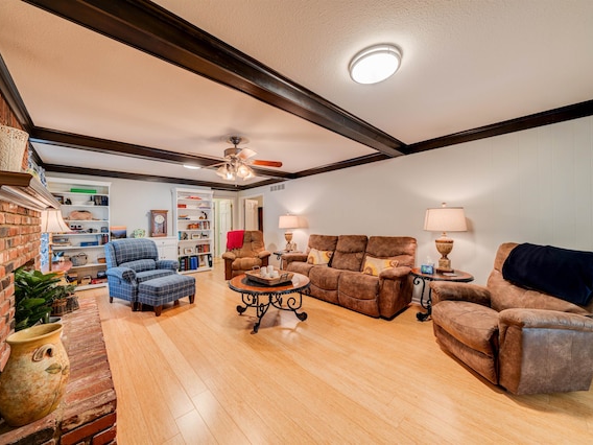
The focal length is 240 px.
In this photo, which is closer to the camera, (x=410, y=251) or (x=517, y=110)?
(x=517, y=110)

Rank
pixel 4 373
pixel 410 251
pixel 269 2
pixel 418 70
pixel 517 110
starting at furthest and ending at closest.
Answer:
1. pixel 410 251
2. pixel 517 110
3. pixel 418 70
4. pixel 269 2
5. pixel 4 373

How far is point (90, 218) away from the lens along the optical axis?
4555 millimetres

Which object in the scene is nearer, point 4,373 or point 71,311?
point 4,373

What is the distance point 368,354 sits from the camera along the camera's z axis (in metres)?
2.24

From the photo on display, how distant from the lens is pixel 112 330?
2.69 metres

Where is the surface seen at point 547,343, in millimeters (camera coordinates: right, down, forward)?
(1719, 825, 1649)

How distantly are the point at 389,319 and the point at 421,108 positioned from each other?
2428 millimetres

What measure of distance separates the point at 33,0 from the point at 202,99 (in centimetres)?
114

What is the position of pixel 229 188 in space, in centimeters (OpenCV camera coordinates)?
(-192, -97, 674)

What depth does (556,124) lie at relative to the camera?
2.50 m

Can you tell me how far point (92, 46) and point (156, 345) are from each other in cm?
252

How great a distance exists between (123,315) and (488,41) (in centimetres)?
452

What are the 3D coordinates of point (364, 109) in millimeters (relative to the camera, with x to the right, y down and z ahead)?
(685, -1136, 2388)

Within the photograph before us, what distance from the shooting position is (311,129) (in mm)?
2875

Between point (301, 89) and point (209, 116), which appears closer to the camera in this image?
point (301, 89)

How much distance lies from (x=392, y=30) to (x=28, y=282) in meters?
2.92

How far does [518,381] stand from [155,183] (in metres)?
6.48

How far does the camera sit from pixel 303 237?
5319mm

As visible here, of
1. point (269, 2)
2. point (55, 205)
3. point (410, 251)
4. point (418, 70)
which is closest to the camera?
point (269, 2)

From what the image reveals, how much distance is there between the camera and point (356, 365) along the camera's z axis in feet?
6.80

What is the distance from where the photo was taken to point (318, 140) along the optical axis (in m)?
3.29

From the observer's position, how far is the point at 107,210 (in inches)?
189
